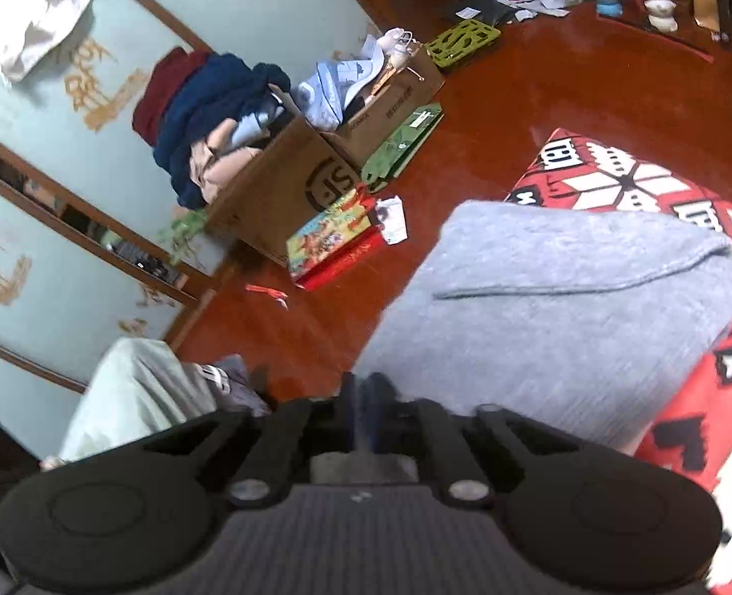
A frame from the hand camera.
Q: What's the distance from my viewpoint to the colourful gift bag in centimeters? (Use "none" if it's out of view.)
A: 106.5 centimeters.
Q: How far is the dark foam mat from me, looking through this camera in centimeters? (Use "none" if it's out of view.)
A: none
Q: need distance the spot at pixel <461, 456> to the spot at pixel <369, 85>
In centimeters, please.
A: 129.1 centimeters.
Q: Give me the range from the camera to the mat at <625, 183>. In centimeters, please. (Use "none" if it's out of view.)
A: 25.8 centimeters.
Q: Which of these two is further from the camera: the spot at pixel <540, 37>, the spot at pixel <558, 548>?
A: The spot at pixel <540, 37>.
